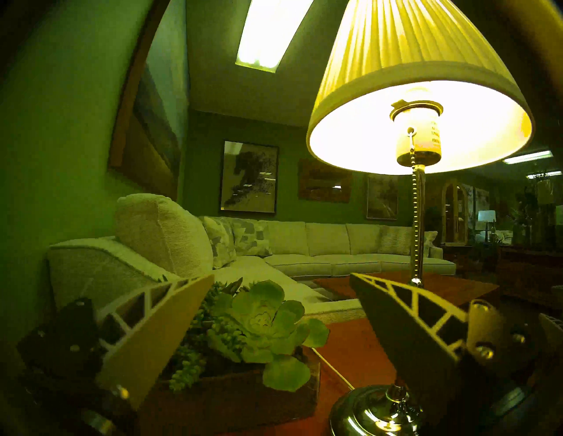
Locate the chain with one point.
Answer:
(415, 213)

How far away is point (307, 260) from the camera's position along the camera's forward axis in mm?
2218

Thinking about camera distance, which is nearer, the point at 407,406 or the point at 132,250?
the point at 407,406

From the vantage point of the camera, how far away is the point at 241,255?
2.190m

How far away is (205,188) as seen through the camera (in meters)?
2.580

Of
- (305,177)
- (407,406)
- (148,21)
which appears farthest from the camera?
(305,177)

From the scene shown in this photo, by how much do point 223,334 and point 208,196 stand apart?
2548mm

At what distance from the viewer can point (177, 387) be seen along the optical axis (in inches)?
6.18

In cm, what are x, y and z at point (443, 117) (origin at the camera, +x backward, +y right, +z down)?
(-19.9, 17.2, -10.6)

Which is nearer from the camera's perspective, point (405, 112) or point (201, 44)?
point (405, 112)

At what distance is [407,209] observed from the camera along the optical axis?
3545mm

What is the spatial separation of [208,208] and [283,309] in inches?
95.96

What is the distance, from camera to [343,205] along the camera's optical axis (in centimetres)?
316.4

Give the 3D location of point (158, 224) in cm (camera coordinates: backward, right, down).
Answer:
(-53.0, -31.8, 2.0)

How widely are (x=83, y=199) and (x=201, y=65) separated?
1957 millimetres

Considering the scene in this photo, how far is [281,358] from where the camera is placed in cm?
23.9

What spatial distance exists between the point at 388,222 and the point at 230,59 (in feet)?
10.276

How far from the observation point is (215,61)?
1847mm
